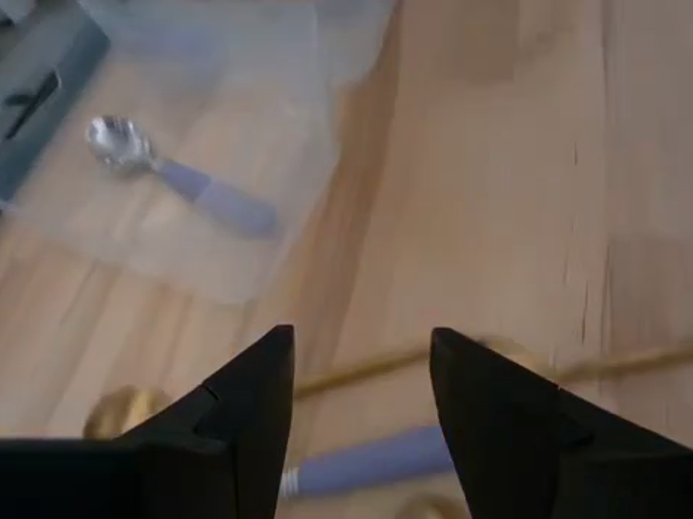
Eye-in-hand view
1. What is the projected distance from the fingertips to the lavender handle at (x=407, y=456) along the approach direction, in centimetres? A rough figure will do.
5 centimetres.
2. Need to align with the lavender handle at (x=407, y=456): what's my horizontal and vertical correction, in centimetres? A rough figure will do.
Right: 2 centimetres, down: 8 centimetres.
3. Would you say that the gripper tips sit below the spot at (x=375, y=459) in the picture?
No.
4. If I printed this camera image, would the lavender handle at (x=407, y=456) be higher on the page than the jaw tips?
No.
